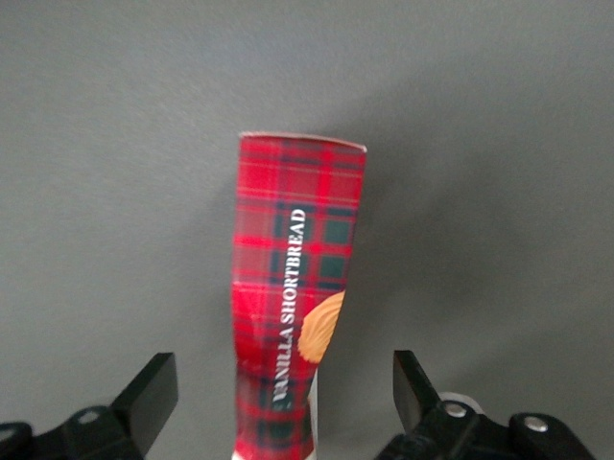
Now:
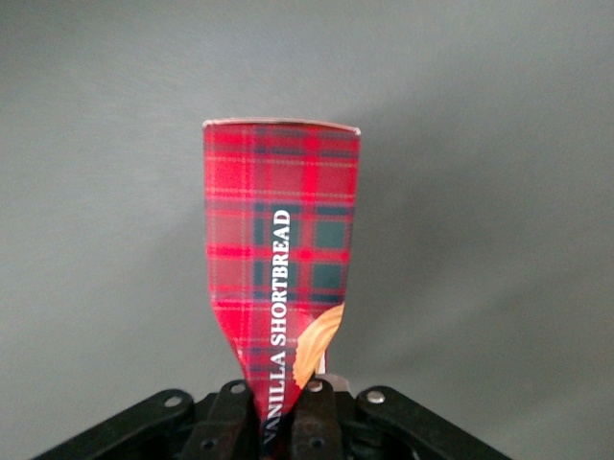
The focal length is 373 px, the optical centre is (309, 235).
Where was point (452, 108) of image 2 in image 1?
[476, 74]
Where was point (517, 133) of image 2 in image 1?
[561, 107]
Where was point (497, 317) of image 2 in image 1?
[531, 346]
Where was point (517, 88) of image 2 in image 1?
[563, 46]
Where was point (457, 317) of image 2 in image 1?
[480, 346]
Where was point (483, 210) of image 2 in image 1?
[515, 208]
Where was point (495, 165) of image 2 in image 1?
[532, 149]
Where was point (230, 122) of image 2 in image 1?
moved
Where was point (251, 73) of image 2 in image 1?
[210, 25]
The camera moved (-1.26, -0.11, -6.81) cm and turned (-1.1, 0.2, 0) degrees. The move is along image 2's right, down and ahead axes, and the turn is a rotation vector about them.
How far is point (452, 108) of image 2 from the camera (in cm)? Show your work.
Same point in image 1: (476, 74)
Lens distortion: small
Corrected for the turn = (476, 74) rotated by (1.1, -0.2, 0) degrees = (476, 66)
Parallax in y = 66 − 108 = -42 px
Pixels from centre = 66 − 235 = -169 px
Depth = (focal length × move down − pixels from centre × move ahead) ÷ parallax = (373 × (-0.11) − (-169) × (-6.81)) ÷ (-42) = (-41.03 − 1150.89) ÷ (-42) = -1191.92 ÷ (-42) = 28.4 cm
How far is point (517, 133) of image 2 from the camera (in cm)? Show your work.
Same point in image 1: (561, 107)
Lens distortion: small
Corrected for the turn = (561, 107) rotated by (1.1, -0.2, 0) degrees = (561, 99)
Parallax in x = 561 − 517 = 44 px
Pixels from centre = 561 − 309 = 252 px
Depth = (focal length × move right − pixels from centre × move ahead) ÷ parallax = (373 × (-1.26) − 252 × (-6.81)) ÷ 44 = (-469.98 − (-1716.12)) ÷ 44 = 1246.14 ÷ 44 = 28.3 cm
